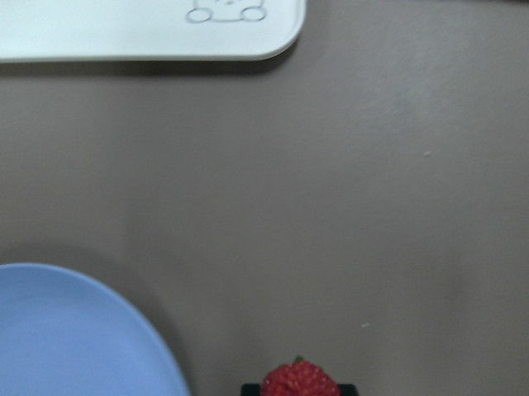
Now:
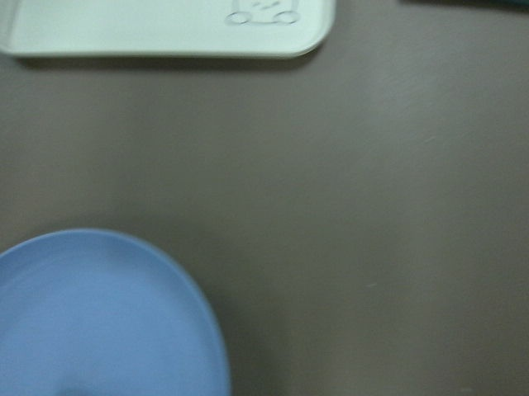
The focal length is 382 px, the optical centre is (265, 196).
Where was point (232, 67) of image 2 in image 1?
[192, 72]
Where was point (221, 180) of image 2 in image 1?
[178, 206]
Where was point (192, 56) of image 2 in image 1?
[146, 61]
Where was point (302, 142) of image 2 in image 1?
[272, 160]
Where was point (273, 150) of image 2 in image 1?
[238, 170]
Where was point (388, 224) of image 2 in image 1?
[372, 258]
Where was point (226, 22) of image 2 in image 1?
[184, 20]
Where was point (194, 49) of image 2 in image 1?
[148, 52]
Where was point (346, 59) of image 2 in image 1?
[323, 61]
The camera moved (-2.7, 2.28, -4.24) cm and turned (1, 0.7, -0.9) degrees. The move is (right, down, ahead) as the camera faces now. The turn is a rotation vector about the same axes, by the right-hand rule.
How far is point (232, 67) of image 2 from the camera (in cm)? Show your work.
Match in image 1: (192, 72)
Lens distortion: small
With the camera's turn undone = (192, 72) rotated by (-1, -0.7, 0.9) degrees = (189, 78)
Shift in x = 189 − 232 = -43 px
Pixels from centre = 189 − 265 = -76 px
Depth = (focal length × move right − pixels from centre × move ahead) ÷ shift = (382 × (-2.7) − (-76) × (-4.24)) ÷ (-43) = (-1031.4 − 322.24) ÷ (-43) = -1353.64 ÷ (-43) = 31.5 cm
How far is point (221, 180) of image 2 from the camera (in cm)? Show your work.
Match in image 1: (178, 206)
Lens distortion: small
With the camera's turn undone = (178, 206) rotated by (-1, -0.7, 0.9) degrees = (173, 211)
Shift in x = 173 − 221 = -48 px
Pixels from centre = 173 − 265 = -92 px
Depth = (focal length × move right − pixels from centre × move ahead) ÷ shift = (382 × (-2.7) − (-92) × (-4.24)) ÷ (-48) = (-1031.4 − 390.08) ÷ (-48) = -1421.48 ÷ (-48) = 29.6 cm
